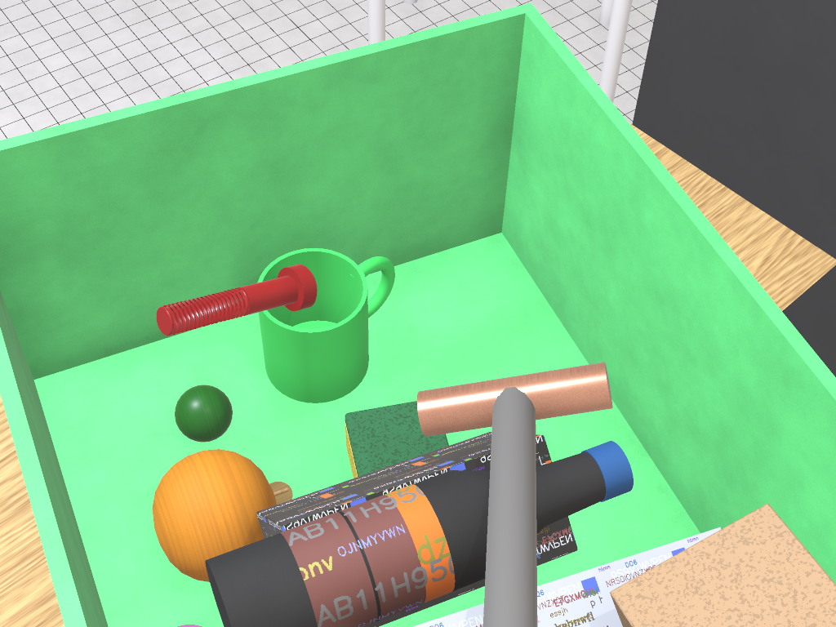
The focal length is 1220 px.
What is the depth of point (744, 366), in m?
0.700
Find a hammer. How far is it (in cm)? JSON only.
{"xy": [513, 468], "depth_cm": 63.1}
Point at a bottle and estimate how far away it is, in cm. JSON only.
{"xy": [394, 547], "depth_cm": 61.3}
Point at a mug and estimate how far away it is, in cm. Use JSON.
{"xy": [328, 349], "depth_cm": 83.6}
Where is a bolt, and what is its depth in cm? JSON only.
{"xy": [241, 301], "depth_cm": 80.4}
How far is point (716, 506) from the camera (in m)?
0.787
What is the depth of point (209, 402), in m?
0.834
